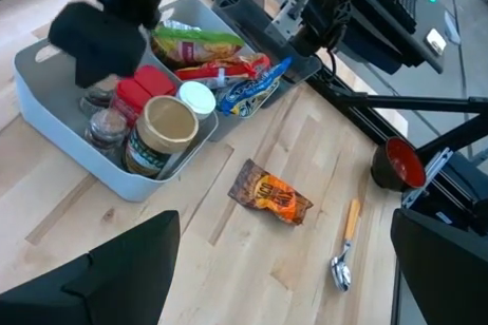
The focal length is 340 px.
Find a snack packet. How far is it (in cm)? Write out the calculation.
Pixel: (274, 194)
Edges: (237, 176), (304, 219)
Apparent span = √((304 - 237)² + (219 - 176)²) = 80 px
True span ≈ 11.6 cm
Depth = focal length × true span / apparent span = 340 × 11.6 / 80 = 49.3 cm
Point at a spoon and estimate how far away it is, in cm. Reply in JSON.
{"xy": [341, 274], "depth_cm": 51.6}
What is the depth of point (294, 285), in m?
0.478
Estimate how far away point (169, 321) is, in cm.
36.9
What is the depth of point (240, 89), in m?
0.447
